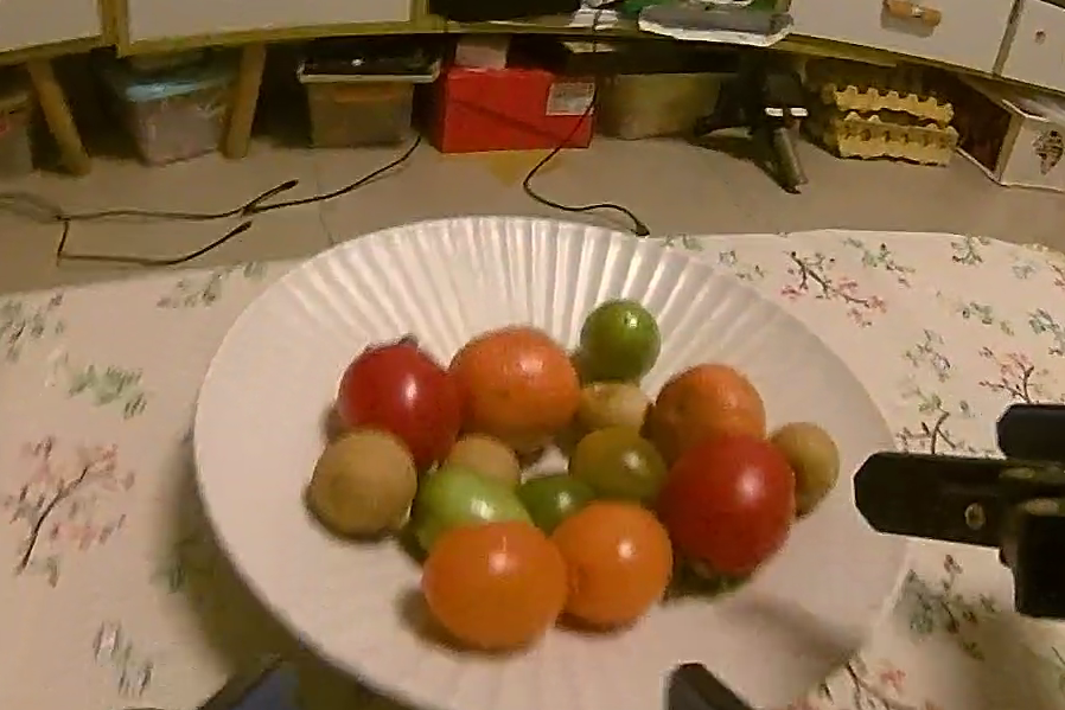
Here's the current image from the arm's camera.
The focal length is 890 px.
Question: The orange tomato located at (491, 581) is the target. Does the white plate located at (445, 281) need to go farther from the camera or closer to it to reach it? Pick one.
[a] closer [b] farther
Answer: [a] closer

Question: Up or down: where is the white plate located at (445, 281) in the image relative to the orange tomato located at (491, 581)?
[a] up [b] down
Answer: [a] up

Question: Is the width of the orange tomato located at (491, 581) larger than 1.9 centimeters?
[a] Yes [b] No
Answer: [a] Yes

